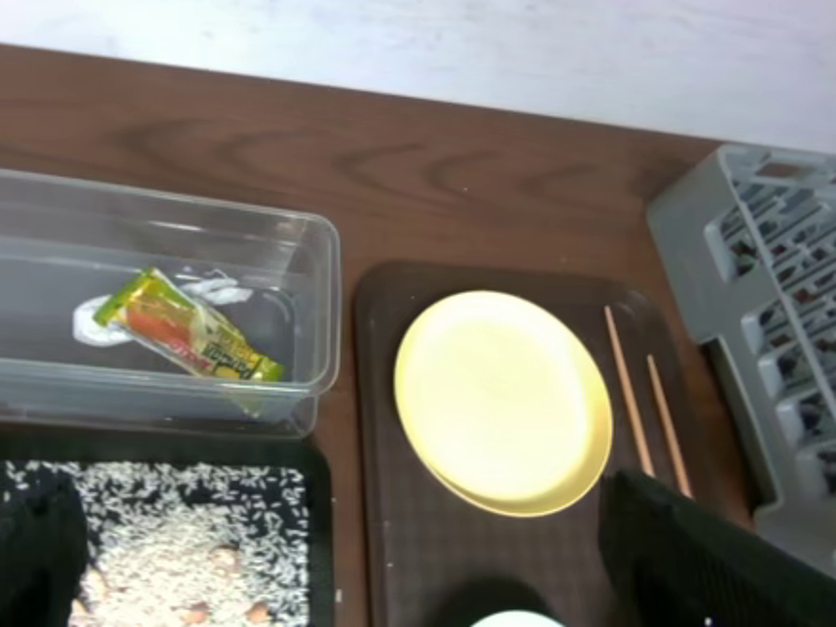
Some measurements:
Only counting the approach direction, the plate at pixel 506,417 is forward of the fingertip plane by 0.329 meters.
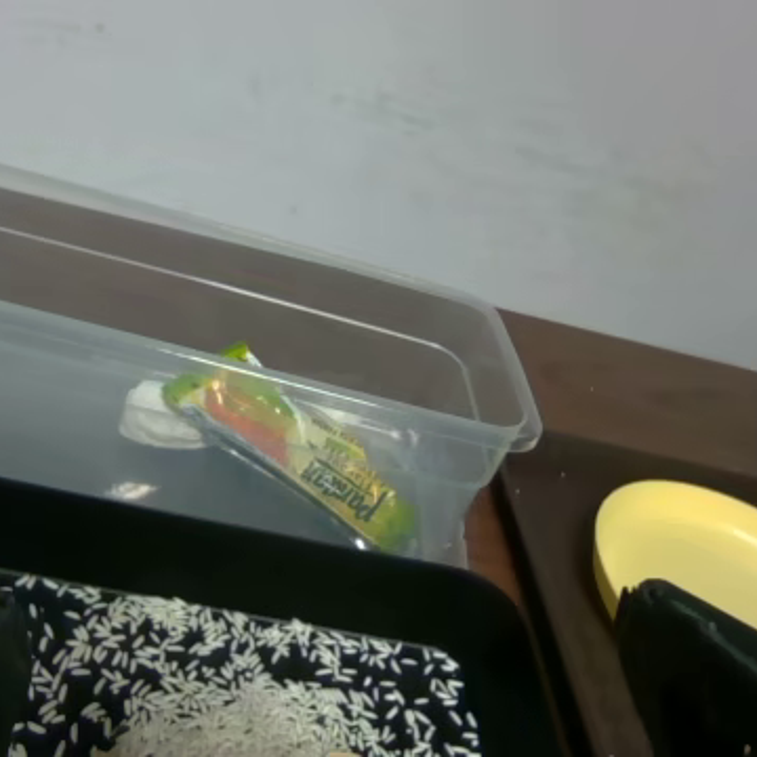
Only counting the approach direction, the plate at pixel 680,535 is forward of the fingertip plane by 0.252 meters.
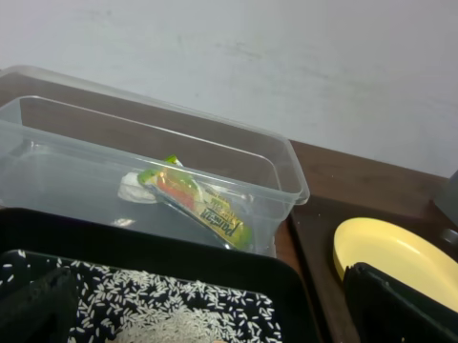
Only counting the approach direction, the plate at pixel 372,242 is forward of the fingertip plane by 0.252 meters.
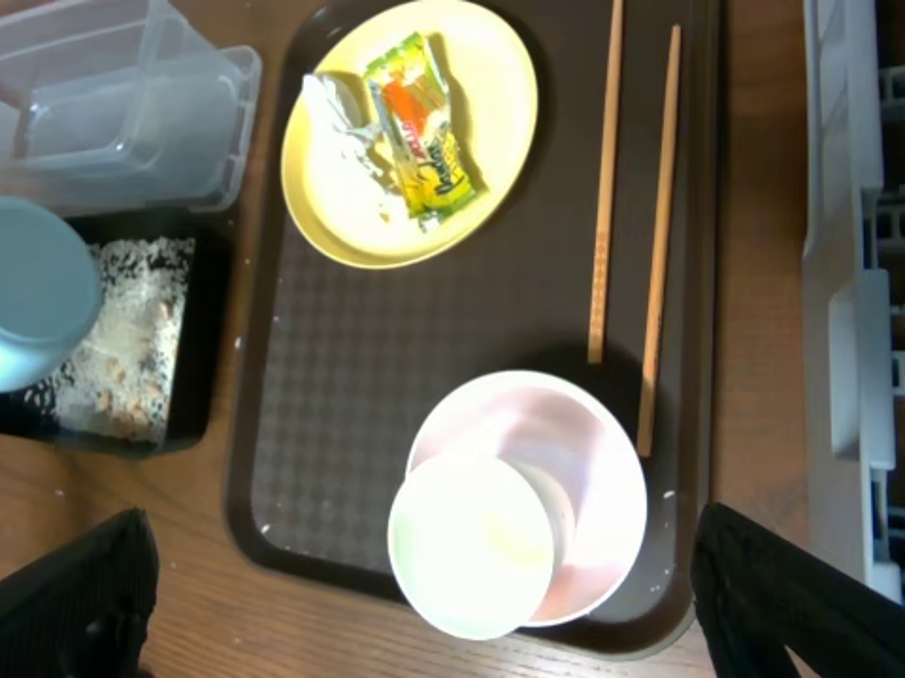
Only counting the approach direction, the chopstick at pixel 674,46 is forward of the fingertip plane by 0.302 meters.
